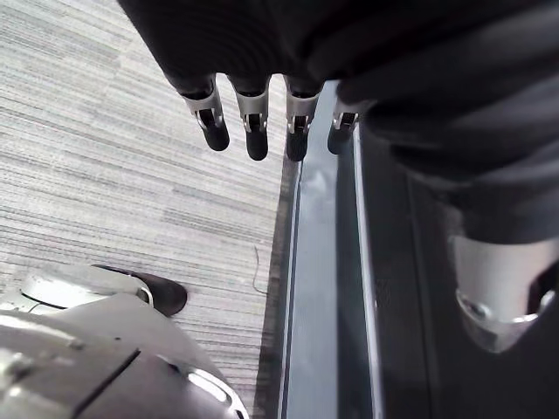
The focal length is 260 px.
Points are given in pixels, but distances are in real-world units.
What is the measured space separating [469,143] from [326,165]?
568 mm

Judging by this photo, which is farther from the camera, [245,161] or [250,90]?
[245,161]

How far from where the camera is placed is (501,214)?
0.064 metres

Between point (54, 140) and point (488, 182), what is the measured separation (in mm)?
684

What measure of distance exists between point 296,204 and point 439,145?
48.6cm

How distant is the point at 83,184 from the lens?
1.662 feet

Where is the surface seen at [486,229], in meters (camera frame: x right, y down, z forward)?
(0.051, 0.003, 0.069)

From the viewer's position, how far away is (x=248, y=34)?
0.221 feet

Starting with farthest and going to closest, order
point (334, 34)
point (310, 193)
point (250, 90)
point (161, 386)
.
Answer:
1. point (310, 193)
2. point (250, 90)
3. point (161, 386)
4. point (334, 34)

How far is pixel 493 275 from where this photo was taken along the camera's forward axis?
3.02 inches

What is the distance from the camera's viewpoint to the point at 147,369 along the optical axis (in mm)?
108

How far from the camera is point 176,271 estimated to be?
523mm

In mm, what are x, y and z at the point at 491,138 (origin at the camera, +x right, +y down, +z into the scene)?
(41, -16, 54)

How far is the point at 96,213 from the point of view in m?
0.500

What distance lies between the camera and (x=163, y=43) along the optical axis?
7.1 centimetres

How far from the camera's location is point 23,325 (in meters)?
0.099

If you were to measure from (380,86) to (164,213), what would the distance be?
1.842 ft

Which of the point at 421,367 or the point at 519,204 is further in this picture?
the point at 421,367

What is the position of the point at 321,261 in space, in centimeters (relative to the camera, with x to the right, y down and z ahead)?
(6.7, 8.6, 51.8)

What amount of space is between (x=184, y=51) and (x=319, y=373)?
1.560ft

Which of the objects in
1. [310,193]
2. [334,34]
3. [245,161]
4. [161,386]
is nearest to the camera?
[334,34]

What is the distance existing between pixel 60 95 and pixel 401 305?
0.823 m
